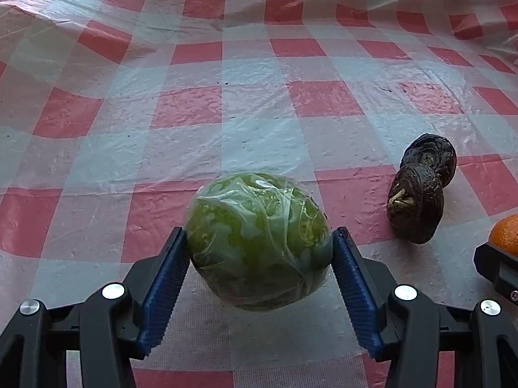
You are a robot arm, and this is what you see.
Query: After the wrist spins the camera half a turn around its viewing axis, where would the dark wrinkled fruit seen at (414,206) be relative to the green fruit seen at (257,235): right or left?
Result: left
Query: If this photo were mirrored by mistake, on which side of the green fruit seen at (257,235) would the orange seen at (511,233) appear, right or left?
Result: left
Query: Suppose the camera faces due south. Is the dark wrinkled fruit seen at (414,206) on the west or east side of the orange seen at (511,233)?
Result: east
